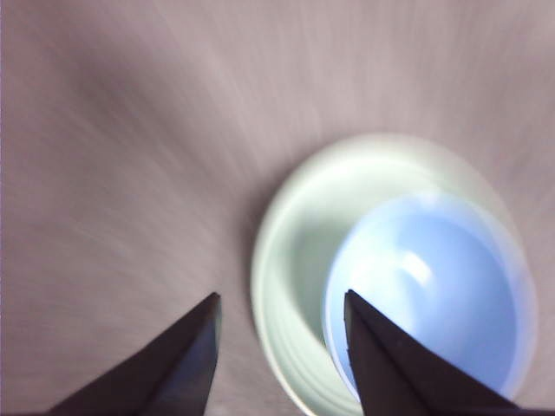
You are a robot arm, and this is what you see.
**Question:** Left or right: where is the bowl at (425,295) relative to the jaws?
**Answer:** Right

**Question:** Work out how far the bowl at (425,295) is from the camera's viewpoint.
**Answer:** Approx. 29.1 cm

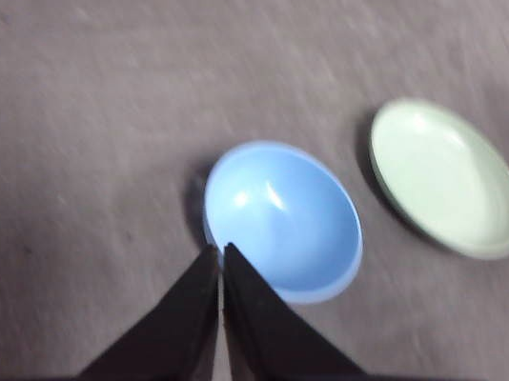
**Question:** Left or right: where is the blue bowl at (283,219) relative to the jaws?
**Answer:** Right

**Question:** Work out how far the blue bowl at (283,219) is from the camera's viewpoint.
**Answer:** Approx. 39.7 cm

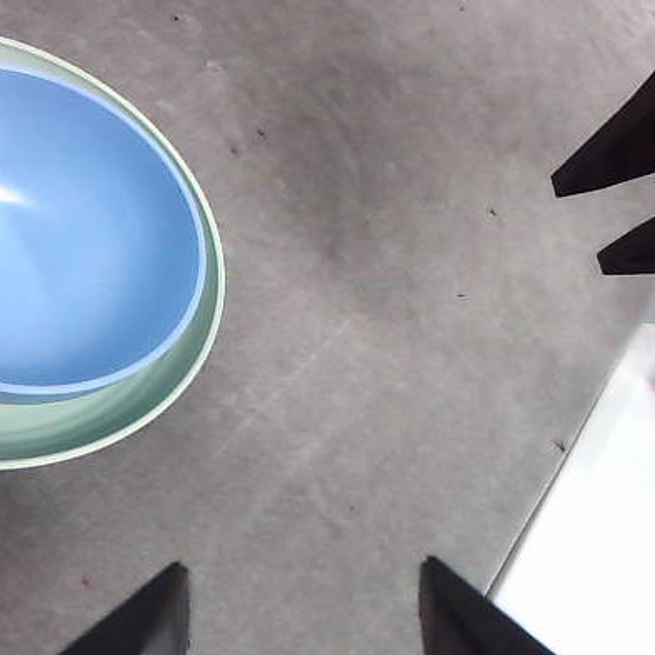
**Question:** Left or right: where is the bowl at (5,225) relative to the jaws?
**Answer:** Left

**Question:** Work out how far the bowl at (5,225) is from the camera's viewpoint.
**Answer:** Approx. 29.8 cm

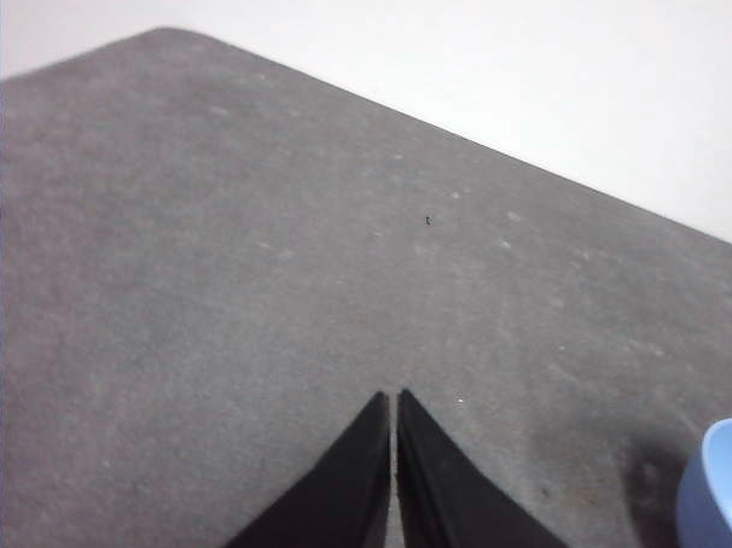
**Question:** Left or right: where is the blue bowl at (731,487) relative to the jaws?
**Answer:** Right

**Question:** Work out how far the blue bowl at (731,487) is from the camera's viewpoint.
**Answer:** Approx. 29.7 cm

